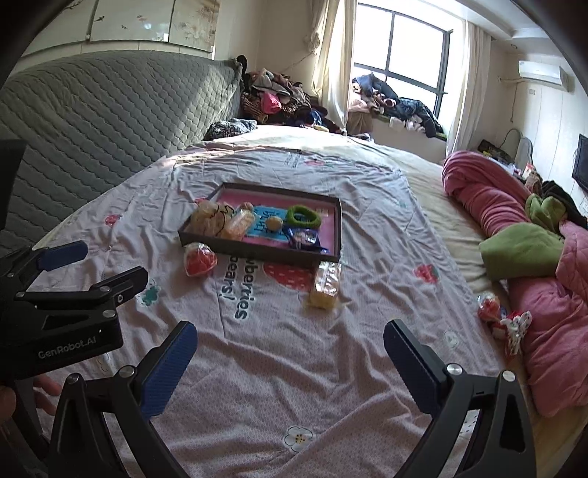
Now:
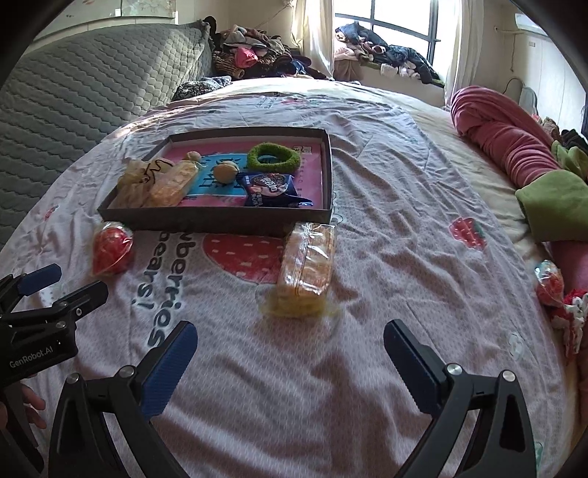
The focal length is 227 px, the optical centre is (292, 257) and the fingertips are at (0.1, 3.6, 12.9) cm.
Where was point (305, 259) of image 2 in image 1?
[326, 280]
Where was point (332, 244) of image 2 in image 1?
[339, 274]
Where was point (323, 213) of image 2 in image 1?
[335, 258]
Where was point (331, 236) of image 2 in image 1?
[339, 270]
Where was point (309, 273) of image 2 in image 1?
[328, 286]
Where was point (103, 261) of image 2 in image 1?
[200, 267]
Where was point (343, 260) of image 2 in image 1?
[344, 284]
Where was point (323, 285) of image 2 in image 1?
[335, 292]
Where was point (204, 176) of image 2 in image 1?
[256, 222]
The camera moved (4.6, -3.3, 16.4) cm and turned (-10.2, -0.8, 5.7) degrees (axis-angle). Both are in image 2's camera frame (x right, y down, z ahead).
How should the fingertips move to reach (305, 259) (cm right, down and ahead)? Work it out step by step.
Same point in image 1: (326, 280)
Lens distortion: small
With the camera's turn undone = (326, 280) rotated by (10.2, 0.8, -5.7) degrees = (329, 236)
Shift in x = 329 - 305 = 24 px
Pixels from centre = 329 - 292 = 37 px
Depth = (focal length * move right - pixels from centre * move ahead) / shift = (227 * 4.6 - 37 * 16.4) / 24 = (1044.2 - 606.8) / 24 = 437.4 / 24 = 18.2 cm
Right of the camera = (x - centre x) * depth / focal length = (305 - 292) * 18.2 / 227 = 1.0 cm
Down from the camera = (y - centre y) * depth / focal length = (259 - 257) * 18.2 / 227 = 0.2 cm
Offset = (right, down, depth) - fingertips = (1.0, 0.2, 18.2) - (0.1, 3.6, 12.9) = (0.9, -3.4, 5.3) cm
Between the fingers? no
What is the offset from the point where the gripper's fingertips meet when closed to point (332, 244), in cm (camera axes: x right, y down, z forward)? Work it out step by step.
Same point in image 1: (339, 274)
Lens distortion: small
With the camera's turn undone = (339, 274) rotated by (10.2, 0.8, -5.7) degrees = (342, 229)
Shift in y = 229 - 244 = -15 px
Pixels from centre = 229 - 257 = -28 px
Depth = (focal length * move down - pixels from centre * move ahead) / shift = (227 * (-3.3) - (-28) * 16.4) / (-15) = (-749.1 - (-459.2)) / (-15) = -289.9 / (-15) = 19.3 cm
Right of the camera = (x - centre x) * depth / focal length = (332 - 292) * 19.3 / 227 = 3.4 cm
Down from the camera = (y - centre y) * depth / focal length = (244 - 257) * 19.3 / 227 = -1.1 cm
Offset = (right, down, depth) - fingertips = (3.4, -1.1, 19.3) - (0.1, 3.6, 12.9) = (3.3, -4.7, 6.4) cm
Between the fingers? no
